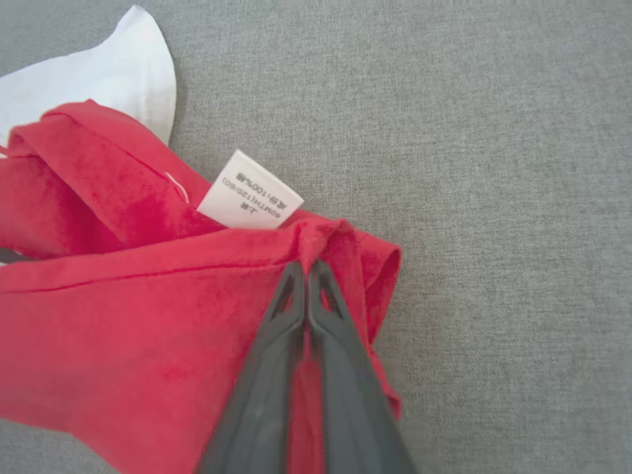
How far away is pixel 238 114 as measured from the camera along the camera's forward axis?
0.17 meters

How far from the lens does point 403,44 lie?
160 mm

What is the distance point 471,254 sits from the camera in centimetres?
12.7

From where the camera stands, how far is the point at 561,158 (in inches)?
5.11

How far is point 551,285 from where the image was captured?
119 millimetres

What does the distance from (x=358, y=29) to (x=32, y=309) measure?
191mm

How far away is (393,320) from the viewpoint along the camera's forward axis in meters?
0.13

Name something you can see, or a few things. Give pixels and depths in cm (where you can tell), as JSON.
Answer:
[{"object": "red cloth", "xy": [93, 329]}, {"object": "white care label", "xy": [249, 192], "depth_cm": 10.7}]

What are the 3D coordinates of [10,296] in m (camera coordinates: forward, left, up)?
(0.115, 0.114, -0.022)

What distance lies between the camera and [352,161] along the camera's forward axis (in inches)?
5.75

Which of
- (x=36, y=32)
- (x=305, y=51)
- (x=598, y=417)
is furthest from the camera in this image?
(x=36, y=32)

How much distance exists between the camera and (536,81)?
0.14m

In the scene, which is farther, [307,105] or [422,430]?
[307,105]

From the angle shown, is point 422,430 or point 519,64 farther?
point 519,64

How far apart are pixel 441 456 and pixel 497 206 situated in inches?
3.95

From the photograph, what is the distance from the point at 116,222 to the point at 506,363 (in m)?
0.15

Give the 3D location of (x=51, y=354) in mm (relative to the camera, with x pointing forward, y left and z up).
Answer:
(119, 103, -46)
